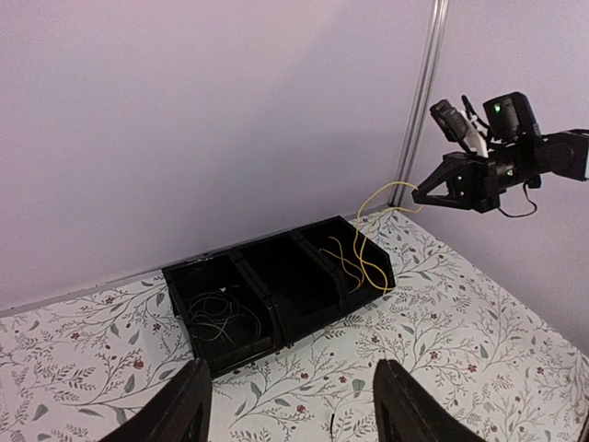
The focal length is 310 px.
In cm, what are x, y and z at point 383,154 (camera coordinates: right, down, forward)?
(23.8, -16.2, 78.1)

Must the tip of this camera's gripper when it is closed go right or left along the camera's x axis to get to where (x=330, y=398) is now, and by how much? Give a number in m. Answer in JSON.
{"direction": "right", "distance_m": 0.054}

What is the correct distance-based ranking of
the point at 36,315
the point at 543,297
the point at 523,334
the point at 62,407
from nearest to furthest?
the point at 62,407, the point at 36,315, the point at 523,334, the point at 543,297

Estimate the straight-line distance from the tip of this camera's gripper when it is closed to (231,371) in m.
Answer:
0.34

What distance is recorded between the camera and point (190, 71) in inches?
16.78

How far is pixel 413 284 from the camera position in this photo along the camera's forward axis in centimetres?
59.4

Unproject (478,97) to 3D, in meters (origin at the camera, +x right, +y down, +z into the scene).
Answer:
(0.436, -0.280, 0.610)

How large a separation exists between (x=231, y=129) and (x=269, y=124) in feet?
0.24

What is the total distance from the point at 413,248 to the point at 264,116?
0.45m

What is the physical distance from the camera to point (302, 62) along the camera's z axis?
1.707 ft

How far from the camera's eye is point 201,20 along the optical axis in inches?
15.40

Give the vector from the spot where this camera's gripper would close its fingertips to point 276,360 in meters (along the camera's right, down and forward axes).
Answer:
(-0.023, 0.159, 0.336)

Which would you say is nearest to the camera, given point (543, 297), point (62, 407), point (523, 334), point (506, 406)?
point (62, 407)

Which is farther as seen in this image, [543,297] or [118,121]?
[543,297]

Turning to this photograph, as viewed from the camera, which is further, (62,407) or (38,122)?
(38,122)

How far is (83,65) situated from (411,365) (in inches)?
25.92

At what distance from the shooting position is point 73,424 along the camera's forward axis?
0.925ft

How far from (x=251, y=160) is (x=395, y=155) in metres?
0.43

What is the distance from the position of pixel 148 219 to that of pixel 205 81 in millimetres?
256

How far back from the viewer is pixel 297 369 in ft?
1.37

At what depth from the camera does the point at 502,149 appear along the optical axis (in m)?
0.36

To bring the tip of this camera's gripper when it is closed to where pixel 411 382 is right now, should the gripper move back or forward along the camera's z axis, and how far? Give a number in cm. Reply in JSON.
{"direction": "back", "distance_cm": 1.9}

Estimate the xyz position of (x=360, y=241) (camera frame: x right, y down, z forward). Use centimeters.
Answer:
(13.1, 4.8, 59.1)

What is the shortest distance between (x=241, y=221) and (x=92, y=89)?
383 millimetres

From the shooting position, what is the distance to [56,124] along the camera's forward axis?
0.35 m

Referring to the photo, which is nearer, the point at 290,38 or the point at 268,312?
the point at 268,312

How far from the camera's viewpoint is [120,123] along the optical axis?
0.41 m
